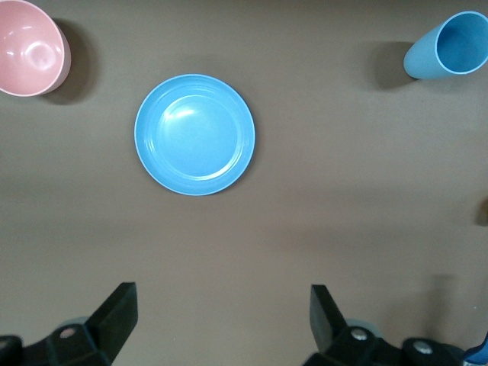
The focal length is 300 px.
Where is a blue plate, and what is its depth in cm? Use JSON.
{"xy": [194, 131], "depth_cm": 50.1}
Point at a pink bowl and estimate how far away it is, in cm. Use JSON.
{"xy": [34, 47], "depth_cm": 47.6}
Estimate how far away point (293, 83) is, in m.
0.49
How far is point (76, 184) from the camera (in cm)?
52.4
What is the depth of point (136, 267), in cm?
55.1
